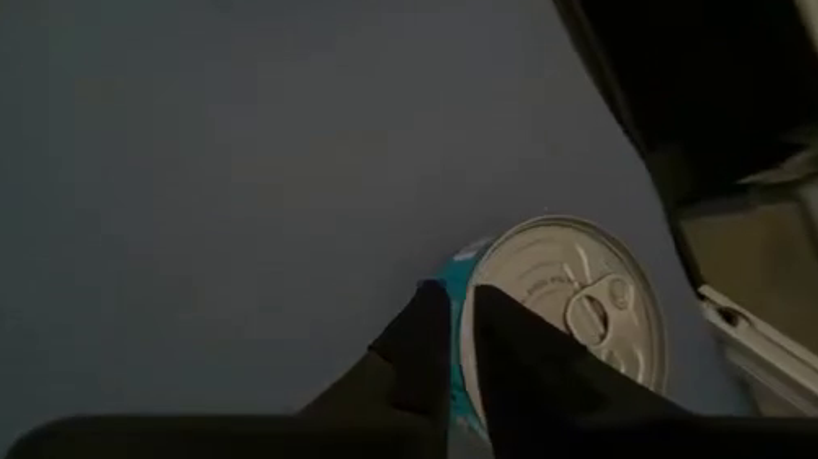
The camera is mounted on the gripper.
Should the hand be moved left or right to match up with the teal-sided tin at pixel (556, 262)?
right
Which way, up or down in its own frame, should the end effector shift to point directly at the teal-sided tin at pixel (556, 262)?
down
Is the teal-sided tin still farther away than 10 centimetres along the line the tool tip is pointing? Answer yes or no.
no
